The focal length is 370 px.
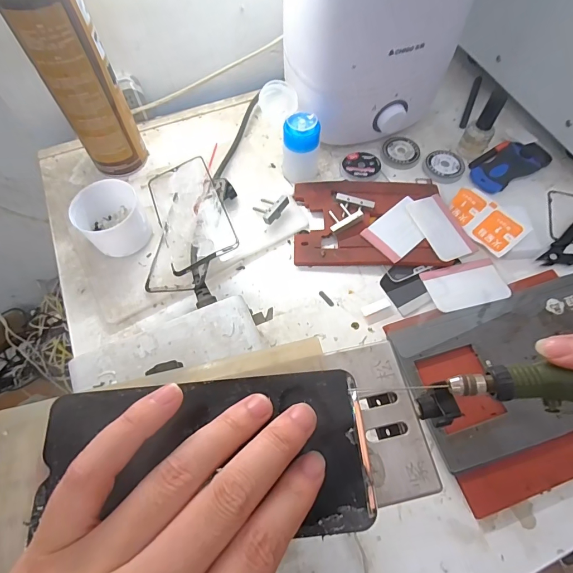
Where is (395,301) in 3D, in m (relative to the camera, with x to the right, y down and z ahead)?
(0.111, 0.016, 0.374)

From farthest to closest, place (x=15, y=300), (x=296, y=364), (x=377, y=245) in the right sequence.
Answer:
(x=15, y=300), (x=377, y=245), (x=296, y=364)

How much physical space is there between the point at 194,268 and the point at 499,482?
0.327 metres

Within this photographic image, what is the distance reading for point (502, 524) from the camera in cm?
29.1

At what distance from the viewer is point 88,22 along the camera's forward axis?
32.2 cm

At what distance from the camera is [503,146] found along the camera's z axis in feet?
1.493

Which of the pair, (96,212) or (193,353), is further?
(96,212)

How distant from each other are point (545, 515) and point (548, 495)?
0.016 metres

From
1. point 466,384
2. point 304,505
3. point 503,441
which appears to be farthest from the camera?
point 503,441

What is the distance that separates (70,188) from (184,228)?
0.166 m

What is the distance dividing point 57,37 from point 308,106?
0.791 feet

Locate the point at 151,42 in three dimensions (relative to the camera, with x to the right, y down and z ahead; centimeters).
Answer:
(-16.2, -29.4, 44.1)

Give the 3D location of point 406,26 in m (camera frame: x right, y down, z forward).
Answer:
(0.110, -0.240, 0.338)

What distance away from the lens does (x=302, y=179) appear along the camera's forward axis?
0.438 m

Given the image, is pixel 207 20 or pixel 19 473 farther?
pixel 207 20

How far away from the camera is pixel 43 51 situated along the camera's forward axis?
310 millimetres

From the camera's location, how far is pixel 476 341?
0.345 metres

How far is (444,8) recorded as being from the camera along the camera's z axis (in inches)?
13.18

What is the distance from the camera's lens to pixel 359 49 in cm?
34.4

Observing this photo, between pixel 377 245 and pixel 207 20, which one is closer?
pixel 377 245

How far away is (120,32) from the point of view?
1.389ft

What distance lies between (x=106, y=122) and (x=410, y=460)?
0.416 metres

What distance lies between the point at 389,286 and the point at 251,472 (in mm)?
277
